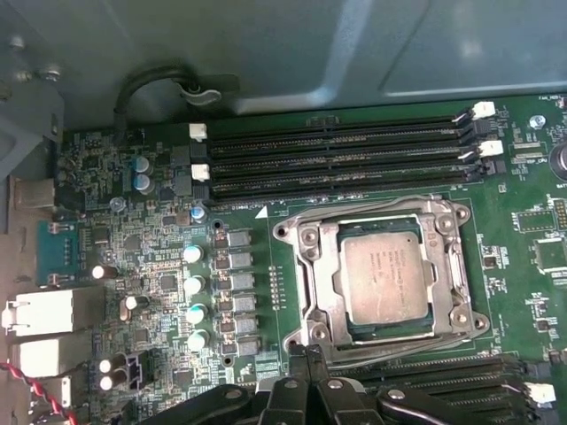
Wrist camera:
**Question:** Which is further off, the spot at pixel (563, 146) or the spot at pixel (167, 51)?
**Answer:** The spot at pixel (563, 146).

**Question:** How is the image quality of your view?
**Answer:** Fairly clear, slightly soft, with some glare

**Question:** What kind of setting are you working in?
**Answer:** I'm working over the inside of an open metal computer case.

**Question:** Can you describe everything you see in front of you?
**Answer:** I see a green circuit board with a processor held in a silver metal socket frame, and long black memory slots above and below it. To the left of the processor are small round capacitors, grey square components and metal connectors along the board's edge. Black gripper parts show at the bottom, and a twisted red and white wire is in the lower left.

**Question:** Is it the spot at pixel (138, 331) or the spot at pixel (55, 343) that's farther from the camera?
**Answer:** The spot at pixel (138, 331).

